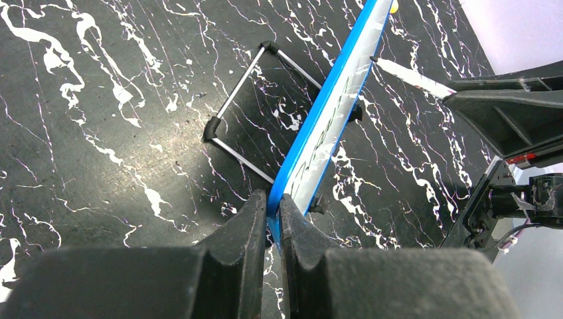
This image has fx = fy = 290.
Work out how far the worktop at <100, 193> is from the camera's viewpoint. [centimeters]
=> 26.3 cm
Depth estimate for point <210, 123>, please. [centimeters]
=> 31.8 cm
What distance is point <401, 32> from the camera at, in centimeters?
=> 49.9 cm
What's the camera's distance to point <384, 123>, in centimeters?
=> 45.1 cm
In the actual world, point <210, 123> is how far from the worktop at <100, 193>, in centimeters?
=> 12.7 cm
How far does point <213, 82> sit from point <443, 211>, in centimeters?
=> 43.6 cm
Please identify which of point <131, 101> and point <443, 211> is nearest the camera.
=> point <131, 101>
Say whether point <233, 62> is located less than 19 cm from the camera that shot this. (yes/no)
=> no
